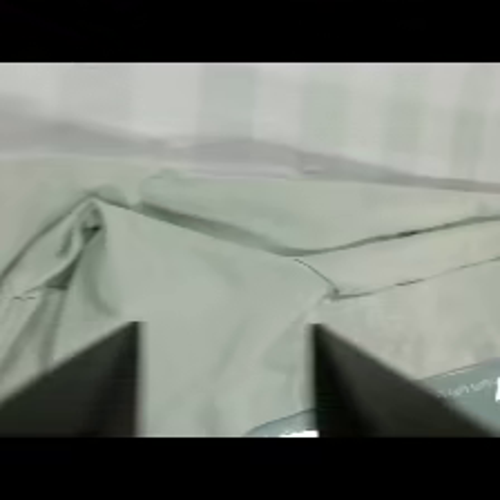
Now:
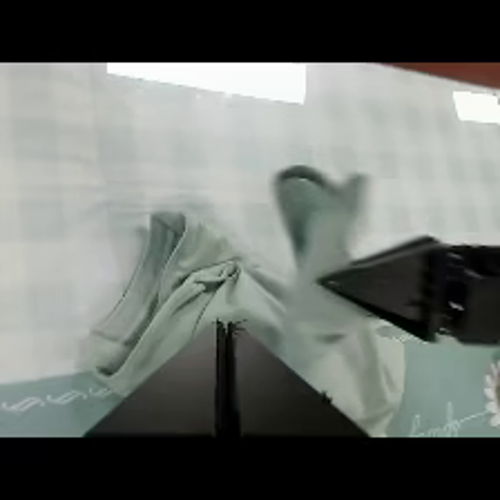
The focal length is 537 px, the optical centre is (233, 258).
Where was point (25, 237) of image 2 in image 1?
[192, 257]
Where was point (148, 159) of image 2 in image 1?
[356, 143]
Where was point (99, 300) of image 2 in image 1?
[261, 339]
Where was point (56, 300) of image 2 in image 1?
[215, 341]
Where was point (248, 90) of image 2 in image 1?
out of view
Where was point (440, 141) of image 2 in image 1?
out of view
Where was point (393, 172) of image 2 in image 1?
out of view
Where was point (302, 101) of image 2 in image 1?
out of view
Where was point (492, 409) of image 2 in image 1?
out of view
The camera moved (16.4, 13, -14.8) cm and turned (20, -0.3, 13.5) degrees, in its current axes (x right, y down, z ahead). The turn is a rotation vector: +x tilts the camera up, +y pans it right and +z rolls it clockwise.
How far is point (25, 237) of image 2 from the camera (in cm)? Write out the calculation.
Same point in image 1: (192, 257)
Lens distortion: small
With the camera's turn undone = (192, 257) rotated by (-20, 0.3, -13.5) degrees = (216, 461)
Disparity in y = 461 − 237 = 224 px
Pixels from centre = 461 − 258 = 203 px
Depth = (focal length × move down − pixels from centre × move ahead) / disparity = (537 × 13 − 203 × (-14.8)) / 224 = (6981 − (-3004.4)) / 224 = 9985.4 / 224 = 44.6 cm
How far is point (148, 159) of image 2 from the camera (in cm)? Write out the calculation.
Same point in image 1: (356, 143)
Lens distortion: small
With the camera's turn undone = (356, 143) rotated by (-20, 0.3, -13.5) degrees = (349, 305)
Disparity in x = 349 − 148 = 201 px
Pixels from centre = 349 − 233 = 116 px
Depth = (focal length × move right − pixels from centre × move ahead) / disparity = (537 × 16.4 − 116 × (-14.8)) / 201 = (8806.8 − (-1716.8)) / 201 = 10523.6 / 201 = 52.4 cm
